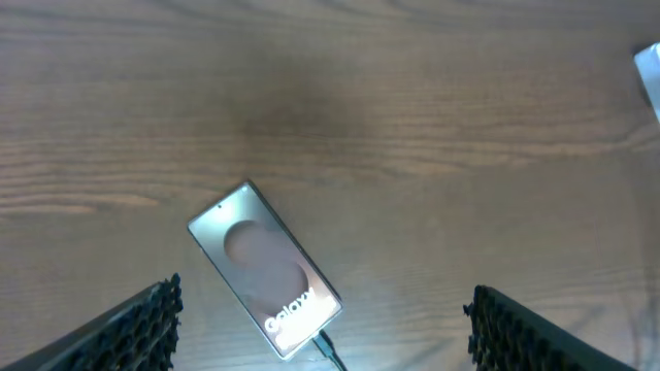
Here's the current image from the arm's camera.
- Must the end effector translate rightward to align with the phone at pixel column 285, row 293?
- Nope.
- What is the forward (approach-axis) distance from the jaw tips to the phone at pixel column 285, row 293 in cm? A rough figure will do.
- Around 18cm.
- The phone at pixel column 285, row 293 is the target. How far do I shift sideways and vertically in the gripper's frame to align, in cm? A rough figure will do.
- Left by 5cm and down by 17cm.
